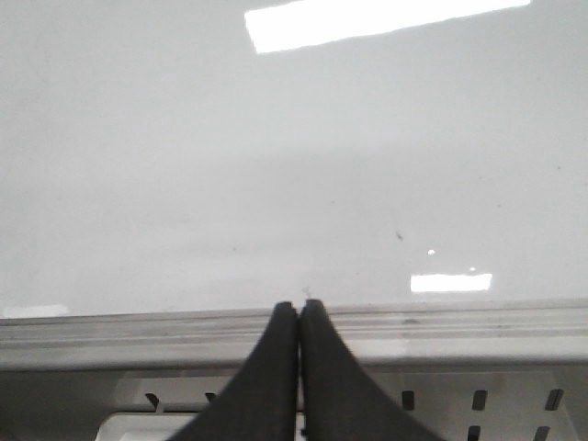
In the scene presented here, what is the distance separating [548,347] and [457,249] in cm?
4.0

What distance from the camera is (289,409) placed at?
6.9cm

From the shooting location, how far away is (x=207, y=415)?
0.07m

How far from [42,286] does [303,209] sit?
11.0 centimetres

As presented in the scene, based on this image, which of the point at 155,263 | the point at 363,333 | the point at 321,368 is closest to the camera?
the point at 321,368

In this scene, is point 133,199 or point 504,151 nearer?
point 504,151

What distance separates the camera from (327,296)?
0.539ft

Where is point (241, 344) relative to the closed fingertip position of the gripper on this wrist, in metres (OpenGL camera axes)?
(-0.021, -0.016, -0.042)

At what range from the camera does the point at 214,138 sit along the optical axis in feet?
0.58

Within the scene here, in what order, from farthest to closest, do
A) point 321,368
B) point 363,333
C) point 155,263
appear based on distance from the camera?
point 155,263, point 363,333, point 321,368

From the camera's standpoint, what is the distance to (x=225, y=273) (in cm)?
17.3

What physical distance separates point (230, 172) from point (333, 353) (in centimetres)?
10.6

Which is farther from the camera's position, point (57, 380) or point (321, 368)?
point (57, 380)

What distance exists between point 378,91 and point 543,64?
0.190 feet

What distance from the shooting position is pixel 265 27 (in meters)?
0.18

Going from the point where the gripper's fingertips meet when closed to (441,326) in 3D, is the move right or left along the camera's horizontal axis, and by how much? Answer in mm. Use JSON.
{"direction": "right", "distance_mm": 47}

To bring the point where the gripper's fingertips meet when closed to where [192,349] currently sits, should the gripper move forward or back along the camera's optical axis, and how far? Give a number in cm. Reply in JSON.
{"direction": "forward", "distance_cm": 4.4}

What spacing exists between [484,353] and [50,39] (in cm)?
20.7

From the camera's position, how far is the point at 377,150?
16.8 centimetres

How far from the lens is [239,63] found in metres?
0.18

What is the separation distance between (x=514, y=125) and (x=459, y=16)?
0.151ft

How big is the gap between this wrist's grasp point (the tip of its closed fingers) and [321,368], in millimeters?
37

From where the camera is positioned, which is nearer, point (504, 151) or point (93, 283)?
point (504, 151)

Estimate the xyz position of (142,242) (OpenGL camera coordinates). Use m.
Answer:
(-0.062, -0.012, -0.180)

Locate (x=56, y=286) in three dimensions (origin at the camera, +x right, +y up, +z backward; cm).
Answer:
(-9.7, -3.0, -18.2)

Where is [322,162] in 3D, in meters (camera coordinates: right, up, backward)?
(0.009, 0.019, -0.170)

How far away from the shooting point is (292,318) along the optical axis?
101mm
